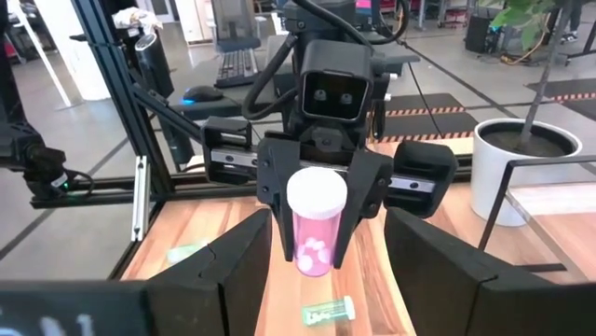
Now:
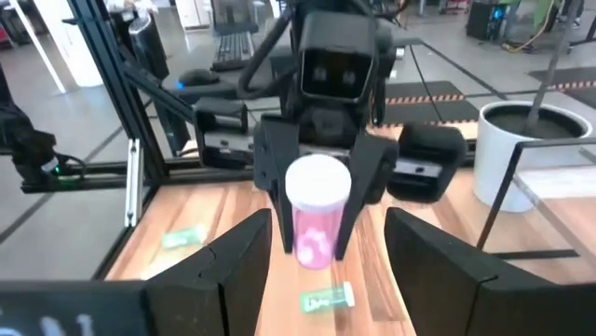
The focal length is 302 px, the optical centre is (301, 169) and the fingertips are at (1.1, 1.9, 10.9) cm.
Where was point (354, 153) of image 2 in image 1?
[352, 168]
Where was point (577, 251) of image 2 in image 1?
[565, 265]
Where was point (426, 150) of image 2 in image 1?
[420, 167]
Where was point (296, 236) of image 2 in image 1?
[297, 246]
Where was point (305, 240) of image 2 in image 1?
[305, 249]
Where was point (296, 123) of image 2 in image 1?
[297, 140]
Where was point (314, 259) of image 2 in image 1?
[313, 267]
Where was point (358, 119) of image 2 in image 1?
[355, 137]
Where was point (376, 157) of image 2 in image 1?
[373, 171]
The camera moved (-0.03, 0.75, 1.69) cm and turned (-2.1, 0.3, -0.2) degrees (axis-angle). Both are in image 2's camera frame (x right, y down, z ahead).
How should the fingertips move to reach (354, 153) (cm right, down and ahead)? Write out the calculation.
Same point in image 1: (352, 168)
Lens distortion: small
Corrected for the turn = (352, 168) rotated by (2.1, -0.3, 0.2) degrees = (350, 157)
Disparity in x = 350 - 354 = -4 px, too small to triangulate
Estimated depth ≈ 18.5 cm
Right of the camera = (x - centre x) * depth / focal length = (354 - 301) * 18.5 / 302 = 3.2 cm
Down from the camera = (y - centre y) * depth / focal length = (153 - 169) * 18.5 / 302 = -1.0 cm
Offset = (right, down, depth) - fingertips = (3.2, -1.0, 18.5) - (1.1, 1.9, 10.9) = (2.1, -2.9, 7.6) cm
Is that point where the fingertips would close? no
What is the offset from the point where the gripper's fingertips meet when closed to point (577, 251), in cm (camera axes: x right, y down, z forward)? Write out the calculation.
Same point in image 1: (565, 265)
Lens distortion: small
Corrected for the turn = (565, 265) rotated by (2.1, -0.3, 0.2) degrees = (559, 253)
Disparity in x = 559 - 577 = -18 px
Pixels from centre = 559 - 301 = 258 px
Depth = (focal length * move right - pixels from centre * move ahead) / disparity = (302 * (-0.03) - 258 * 1.69) / (-18) = (-9.06 - 436.02) / (-18) = -445.08 / (-18) = 24.7 cm
Right of the camera ≈ 23.0 cm
Down from the camera ≈ 6.8 cm
Offset = (right, down, depth) - fingertips = (23.0, 6.8, 24.7) - (1.1, 1.9, 10.9) = (21.9, 4.9, 13.8) cm
Is that point where the fingertips would close? no
